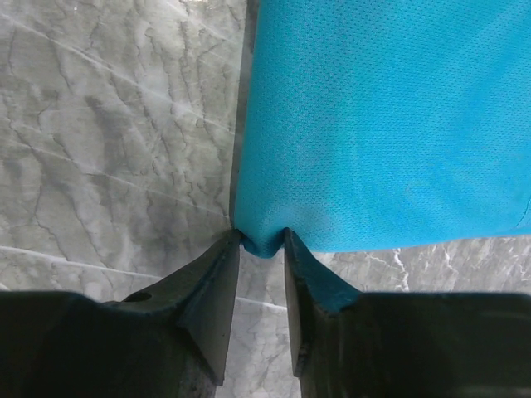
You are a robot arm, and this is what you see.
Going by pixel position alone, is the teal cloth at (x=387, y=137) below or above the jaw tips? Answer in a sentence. The teal cloth at (x=387, y=137) appears above the jaw tips in the image.
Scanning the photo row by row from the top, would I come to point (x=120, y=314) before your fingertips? No.
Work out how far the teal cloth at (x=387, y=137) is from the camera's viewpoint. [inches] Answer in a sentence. It's about 5.7in away.
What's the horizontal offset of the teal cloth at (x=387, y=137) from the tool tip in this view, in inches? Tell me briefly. Something like 2.2in right.
